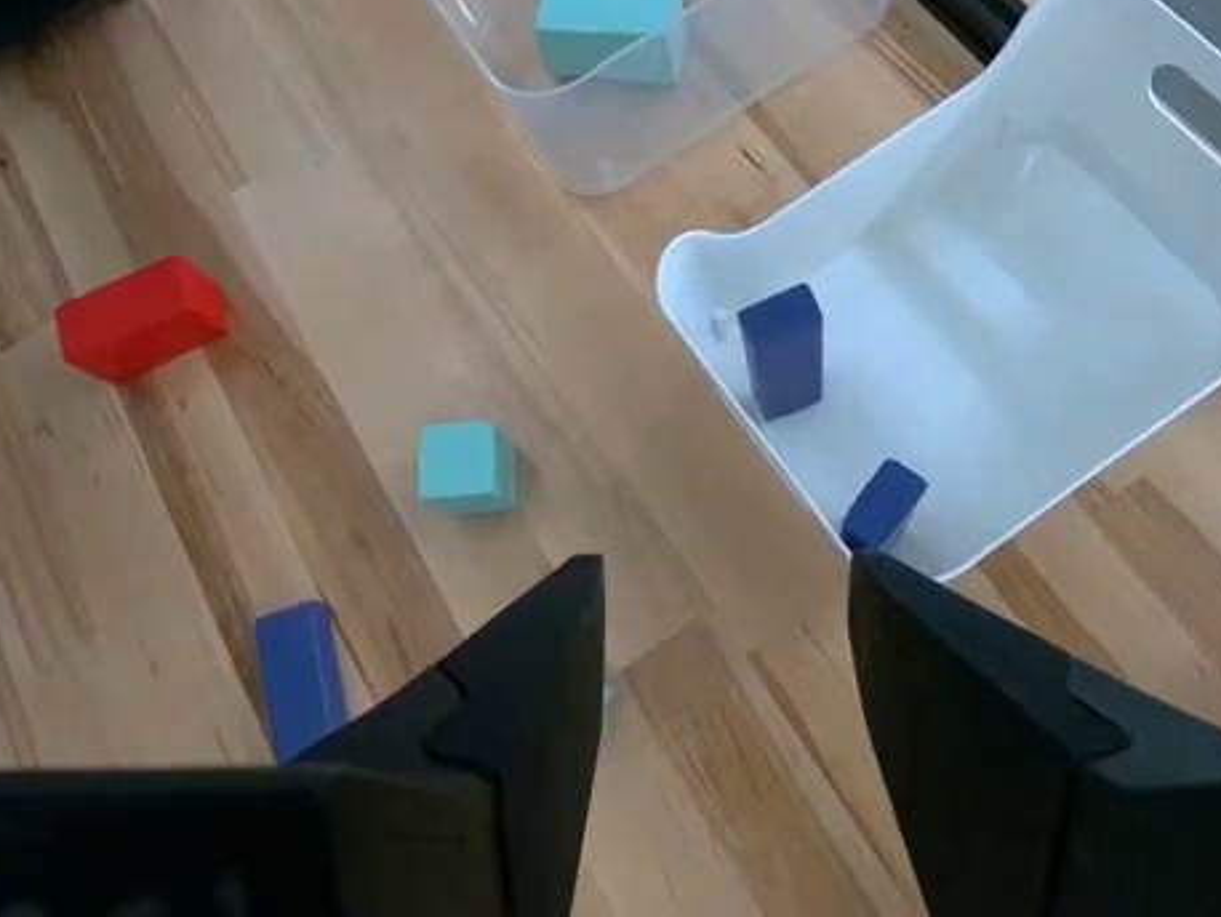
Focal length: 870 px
For a two-finger grasp, how wide is the teal cube at [465, 465], in m? No need to be exact. Answer in JSON.
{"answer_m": 0.04}
For a two-finger grasp, how wide is the red block at [150, 315], in m? No need to be exact. Answer in JSON.
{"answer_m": 0.04}
Please compute the straight-line distance between the purple block at [785, 318] and the teal cube at [465, 465]. In m, please. No need to be exact. Answer in JSON.
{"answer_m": 0.13}
